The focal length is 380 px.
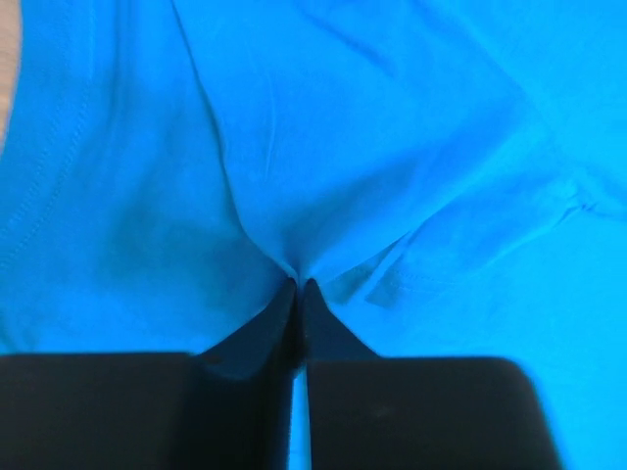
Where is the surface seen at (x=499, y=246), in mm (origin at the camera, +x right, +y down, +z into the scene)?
(93, 3, 194)

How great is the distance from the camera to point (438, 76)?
16.5cm

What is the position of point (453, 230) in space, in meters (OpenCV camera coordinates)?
(0.067, -0.005, 0.187)

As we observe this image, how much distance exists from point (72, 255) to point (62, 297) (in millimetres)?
19

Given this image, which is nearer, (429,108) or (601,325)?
(429,108)

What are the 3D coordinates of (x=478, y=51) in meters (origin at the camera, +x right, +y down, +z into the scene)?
(0.071, -0.082, 0.165)

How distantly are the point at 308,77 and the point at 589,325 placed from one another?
23.2 centimetres

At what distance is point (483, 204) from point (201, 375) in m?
0.181

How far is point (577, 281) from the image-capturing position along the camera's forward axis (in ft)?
0.739

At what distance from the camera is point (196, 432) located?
0.035 metres

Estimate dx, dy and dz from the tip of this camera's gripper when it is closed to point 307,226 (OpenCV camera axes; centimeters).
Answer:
(0.2, -2.2, 2.0)

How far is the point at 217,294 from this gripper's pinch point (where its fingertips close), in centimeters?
4.4

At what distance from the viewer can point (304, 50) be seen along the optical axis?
14.7cm

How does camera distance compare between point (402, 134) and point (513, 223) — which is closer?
point (402, 134)

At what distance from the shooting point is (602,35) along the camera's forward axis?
0.177 m

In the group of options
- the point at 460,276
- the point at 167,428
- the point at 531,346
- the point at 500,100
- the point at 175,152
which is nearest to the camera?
the point at 167,428

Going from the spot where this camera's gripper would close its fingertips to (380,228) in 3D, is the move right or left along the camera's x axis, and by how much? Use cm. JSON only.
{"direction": "right", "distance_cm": 3.5}

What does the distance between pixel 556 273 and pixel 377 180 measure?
5.09 inches

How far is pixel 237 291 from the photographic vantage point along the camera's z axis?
0.563 ft

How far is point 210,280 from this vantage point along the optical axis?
0.551 ft

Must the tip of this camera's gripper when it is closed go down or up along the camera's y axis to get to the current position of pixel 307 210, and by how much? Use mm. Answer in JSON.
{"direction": "up", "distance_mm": 30}

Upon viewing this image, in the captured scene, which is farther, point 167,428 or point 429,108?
point 429,108

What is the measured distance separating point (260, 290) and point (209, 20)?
0.357 ft

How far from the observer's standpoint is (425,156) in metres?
0.173

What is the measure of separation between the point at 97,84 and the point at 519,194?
192 mm

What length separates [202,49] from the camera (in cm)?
13.9

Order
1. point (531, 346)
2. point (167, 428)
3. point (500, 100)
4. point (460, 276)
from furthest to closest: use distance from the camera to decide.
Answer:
1. point (531, 346)
2. point (460, 276)
3. point (500, 100)
4. point (167, 428)
